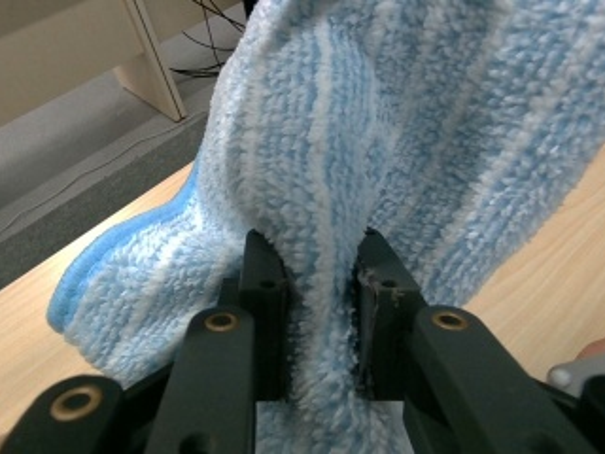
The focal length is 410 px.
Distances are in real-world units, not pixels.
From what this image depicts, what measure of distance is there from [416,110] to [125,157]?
1.68 metres

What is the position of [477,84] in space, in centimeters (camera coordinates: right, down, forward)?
(3.8, -3.1, 9.1)

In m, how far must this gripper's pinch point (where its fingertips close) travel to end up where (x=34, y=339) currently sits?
0.36

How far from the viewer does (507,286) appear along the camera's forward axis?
0.34 m

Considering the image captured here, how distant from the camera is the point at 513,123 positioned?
92 mm

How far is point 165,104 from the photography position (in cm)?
168.2

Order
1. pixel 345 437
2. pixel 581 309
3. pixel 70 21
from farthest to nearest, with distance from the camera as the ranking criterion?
pixel 70 21 > pixel 581 309 > pixel 345 437

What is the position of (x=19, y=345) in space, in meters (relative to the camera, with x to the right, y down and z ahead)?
(-0.260, 0.109, 0.358)

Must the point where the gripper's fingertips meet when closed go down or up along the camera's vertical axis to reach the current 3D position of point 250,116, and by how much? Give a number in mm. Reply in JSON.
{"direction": "up", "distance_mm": 31}

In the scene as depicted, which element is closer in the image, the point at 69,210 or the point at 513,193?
the point at 513,193

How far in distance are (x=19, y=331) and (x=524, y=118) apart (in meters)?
0.44

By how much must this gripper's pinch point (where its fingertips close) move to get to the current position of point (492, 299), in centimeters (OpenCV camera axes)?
(14.7, 5.0, 21.9)

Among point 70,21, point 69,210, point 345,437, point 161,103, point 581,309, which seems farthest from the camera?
point 161,103

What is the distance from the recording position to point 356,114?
90mm

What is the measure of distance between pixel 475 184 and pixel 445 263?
0.065 ft

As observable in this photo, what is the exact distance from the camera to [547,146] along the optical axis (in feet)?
0.30

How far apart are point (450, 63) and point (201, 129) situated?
5.477ft

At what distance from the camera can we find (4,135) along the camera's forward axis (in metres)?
1.83

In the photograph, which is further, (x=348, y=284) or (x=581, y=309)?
(x=581, y=309)

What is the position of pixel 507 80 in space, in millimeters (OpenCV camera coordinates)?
(43, -31, 89)

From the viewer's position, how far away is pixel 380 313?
0.08 metres

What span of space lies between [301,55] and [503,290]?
0.31 m

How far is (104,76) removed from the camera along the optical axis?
2085 mm

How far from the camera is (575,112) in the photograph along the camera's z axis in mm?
88

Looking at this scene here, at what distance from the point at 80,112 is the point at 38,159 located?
13.46 inches

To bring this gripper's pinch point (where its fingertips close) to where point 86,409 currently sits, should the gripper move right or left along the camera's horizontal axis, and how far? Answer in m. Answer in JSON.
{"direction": "left", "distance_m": 0.031}

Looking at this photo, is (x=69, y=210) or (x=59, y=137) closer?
(x=69, y=210)
